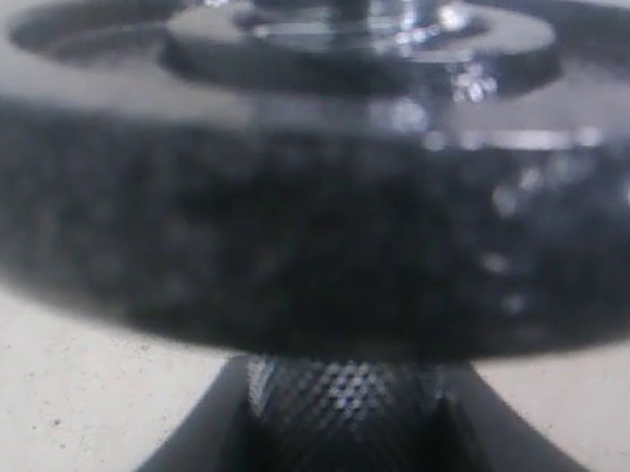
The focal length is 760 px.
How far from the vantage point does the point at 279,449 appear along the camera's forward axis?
0.095 meters

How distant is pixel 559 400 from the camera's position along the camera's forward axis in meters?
0.220

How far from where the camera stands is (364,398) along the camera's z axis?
91 millimetres

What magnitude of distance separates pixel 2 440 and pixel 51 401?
0.023 metres

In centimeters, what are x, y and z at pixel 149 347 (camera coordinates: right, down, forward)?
(-5.9, 4.0, 27.3)

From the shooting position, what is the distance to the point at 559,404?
219mm

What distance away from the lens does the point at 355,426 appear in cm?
9.1

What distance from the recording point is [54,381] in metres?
0.282

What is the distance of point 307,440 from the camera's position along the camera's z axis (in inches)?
3.64

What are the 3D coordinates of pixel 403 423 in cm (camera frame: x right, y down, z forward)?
(1.1, 2.3, 9.3)

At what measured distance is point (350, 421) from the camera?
0.091 metres

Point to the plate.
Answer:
[332,180]
